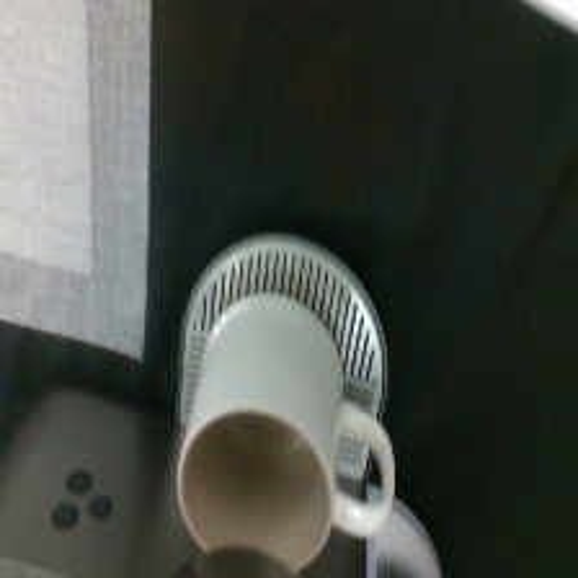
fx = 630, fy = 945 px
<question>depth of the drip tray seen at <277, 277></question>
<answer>42.7cm</answer>
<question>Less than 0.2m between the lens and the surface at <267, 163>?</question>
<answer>no</answer>
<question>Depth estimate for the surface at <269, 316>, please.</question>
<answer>41.6cm</answer>
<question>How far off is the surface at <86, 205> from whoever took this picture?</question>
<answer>45.4cm</answer>
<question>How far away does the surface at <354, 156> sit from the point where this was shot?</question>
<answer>41.8cm</answer>
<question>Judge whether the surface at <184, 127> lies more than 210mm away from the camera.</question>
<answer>yes</answer>
